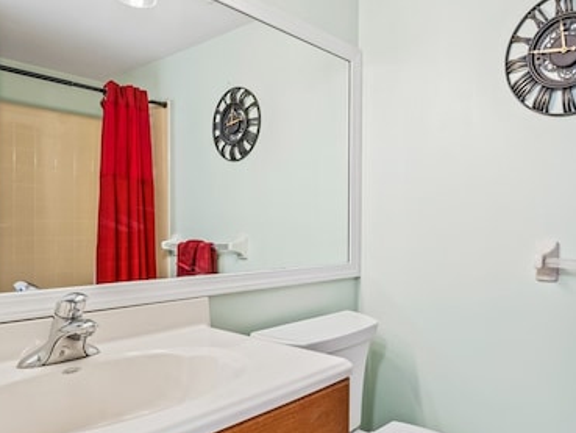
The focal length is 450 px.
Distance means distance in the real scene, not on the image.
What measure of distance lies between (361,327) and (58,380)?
0.85m

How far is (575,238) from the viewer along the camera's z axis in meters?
1.24

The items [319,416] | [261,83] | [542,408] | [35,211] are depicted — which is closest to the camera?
[319,416]

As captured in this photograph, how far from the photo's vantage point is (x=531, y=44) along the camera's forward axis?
1319mm

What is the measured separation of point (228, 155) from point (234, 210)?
0.17 meters

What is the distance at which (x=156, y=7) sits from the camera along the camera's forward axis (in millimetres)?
1295

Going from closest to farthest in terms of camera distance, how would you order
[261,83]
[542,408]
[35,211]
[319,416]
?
[319,416] → [35,211] → [542,408] → [261,83]

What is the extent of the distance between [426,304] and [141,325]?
3.15ft

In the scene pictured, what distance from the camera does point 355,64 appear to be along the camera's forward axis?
1806mm

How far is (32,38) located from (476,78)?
4.09 ft

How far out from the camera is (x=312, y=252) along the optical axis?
169cm

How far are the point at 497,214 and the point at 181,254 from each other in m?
0.99

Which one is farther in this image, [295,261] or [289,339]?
[295,261]

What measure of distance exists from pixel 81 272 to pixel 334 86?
3.67ft

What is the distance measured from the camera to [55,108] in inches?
44.2

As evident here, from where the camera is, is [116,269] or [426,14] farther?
[426,14]

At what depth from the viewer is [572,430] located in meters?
1.22

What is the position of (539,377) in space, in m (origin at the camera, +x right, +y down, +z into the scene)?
(0.79, 0.51, 1.29)

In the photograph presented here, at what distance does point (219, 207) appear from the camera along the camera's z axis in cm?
141

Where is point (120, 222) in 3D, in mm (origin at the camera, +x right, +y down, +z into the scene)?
(-409, 18, 1218)

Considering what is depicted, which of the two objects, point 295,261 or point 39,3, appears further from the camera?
point 295,261

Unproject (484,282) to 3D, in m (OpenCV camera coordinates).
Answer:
(0.67, 0.22, 1.43)

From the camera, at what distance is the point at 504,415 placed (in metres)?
1.37
